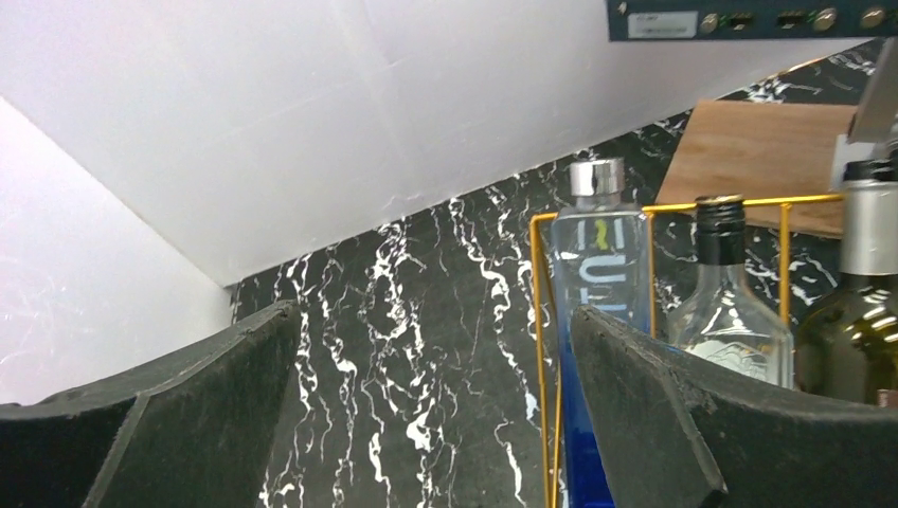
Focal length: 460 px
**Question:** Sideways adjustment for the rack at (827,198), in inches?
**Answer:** Probably 10.0 in right.

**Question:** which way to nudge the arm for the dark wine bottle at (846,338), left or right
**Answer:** Pretty sure it's right.

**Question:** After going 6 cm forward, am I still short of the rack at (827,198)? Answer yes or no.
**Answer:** Yes

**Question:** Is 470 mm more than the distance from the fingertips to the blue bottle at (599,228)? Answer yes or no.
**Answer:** Yes

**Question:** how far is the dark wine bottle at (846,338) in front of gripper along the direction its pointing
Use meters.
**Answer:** About 0.058 m, forward only.

